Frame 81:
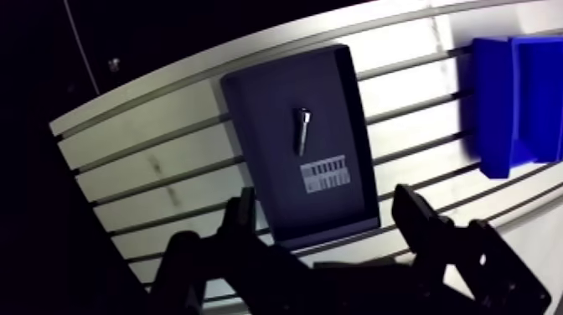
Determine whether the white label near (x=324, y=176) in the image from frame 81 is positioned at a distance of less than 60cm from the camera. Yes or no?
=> Yes.
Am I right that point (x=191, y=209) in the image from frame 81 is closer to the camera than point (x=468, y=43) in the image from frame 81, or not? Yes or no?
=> No.
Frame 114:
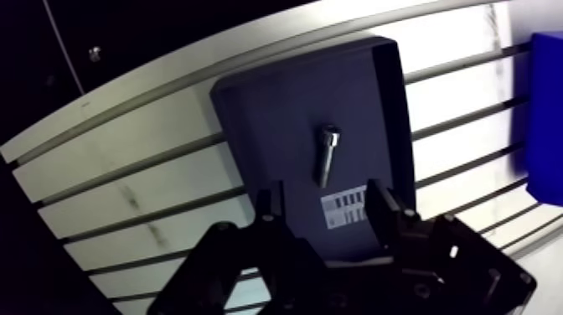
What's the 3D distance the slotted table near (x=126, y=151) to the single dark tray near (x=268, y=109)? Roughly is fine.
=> 12cm.
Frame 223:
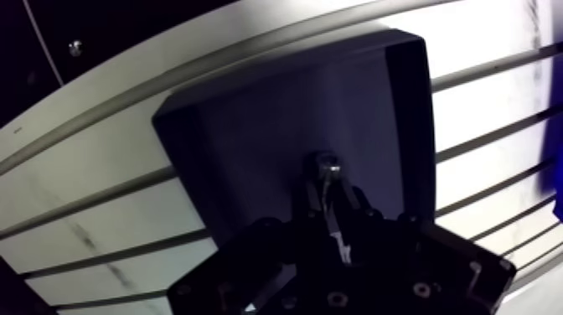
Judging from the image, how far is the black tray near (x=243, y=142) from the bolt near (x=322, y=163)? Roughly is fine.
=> 4cm.
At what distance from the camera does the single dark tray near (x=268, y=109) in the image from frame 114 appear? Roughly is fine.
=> 23cm.
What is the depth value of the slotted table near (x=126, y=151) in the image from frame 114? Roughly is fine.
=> 25cm.
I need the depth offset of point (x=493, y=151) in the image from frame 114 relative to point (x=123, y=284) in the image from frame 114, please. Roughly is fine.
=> -7cm.
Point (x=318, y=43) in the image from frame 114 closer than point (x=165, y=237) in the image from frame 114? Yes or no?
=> Yes.
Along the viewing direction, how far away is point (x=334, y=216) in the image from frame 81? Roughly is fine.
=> 37cm.
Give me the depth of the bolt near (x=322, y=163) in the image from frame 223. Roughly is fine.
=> 17cm.
